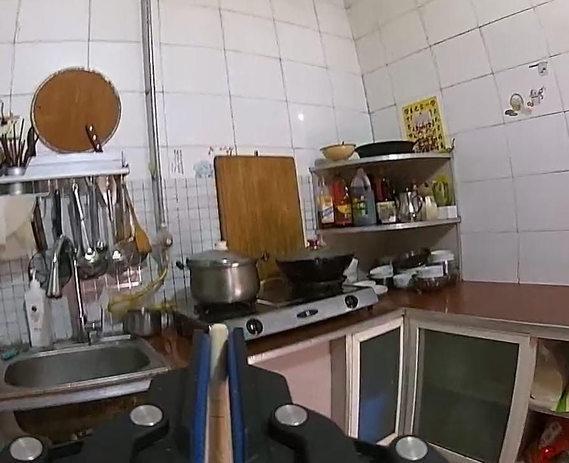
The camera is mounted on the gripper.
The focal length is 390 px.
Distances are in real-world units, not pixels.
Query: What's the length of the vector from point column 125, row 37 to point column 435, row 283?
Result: Approx. 5.8 feet
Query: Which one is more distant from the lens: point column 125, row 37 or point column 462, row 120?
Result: Point column 462, row 120
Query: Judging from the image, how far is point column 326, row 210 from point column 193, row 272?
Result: Approx. 2.9 feet
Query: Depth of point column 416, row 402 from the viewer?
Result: Approx. 4.7 feet
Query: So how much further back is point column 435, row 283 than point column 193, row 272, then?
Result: Approx. 1.4 feet
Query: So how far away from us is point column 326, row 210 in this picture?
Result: Approx. 6.4 feet
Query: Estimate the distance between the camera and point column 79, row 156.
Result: Approx. 4.3 feet
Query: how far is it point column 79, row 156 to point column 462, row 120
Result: Approx. 5.7 feet
